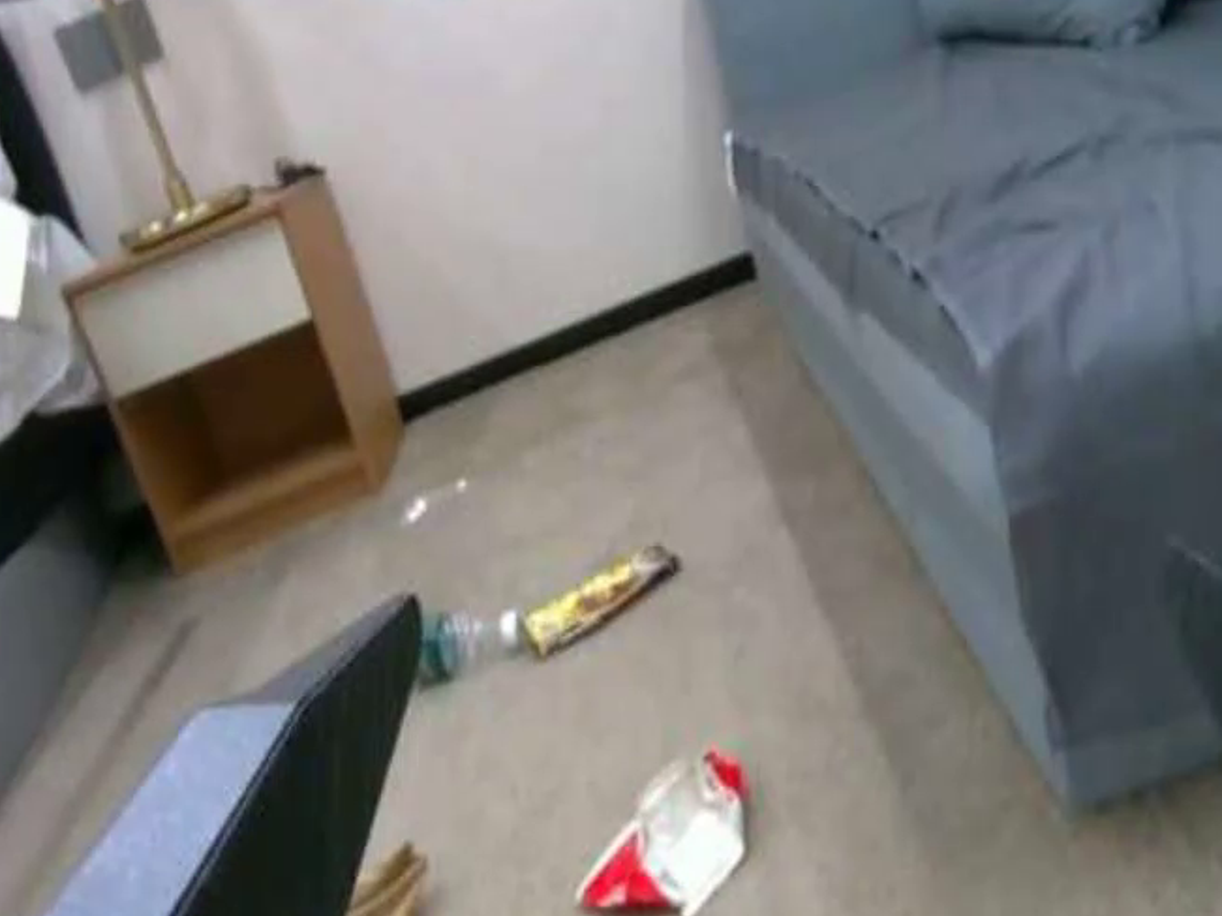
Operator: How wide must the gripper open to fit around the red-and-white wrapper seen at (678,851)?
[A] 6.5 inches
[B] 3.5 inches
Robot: B
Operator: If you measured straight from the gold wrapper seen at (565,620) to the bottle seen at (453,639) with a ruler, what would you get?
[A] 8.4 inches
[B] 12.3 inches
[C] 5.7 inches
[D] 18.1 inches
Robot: C
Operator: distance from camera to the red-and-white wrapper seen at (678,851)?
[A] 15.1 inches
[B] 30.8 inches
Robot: B
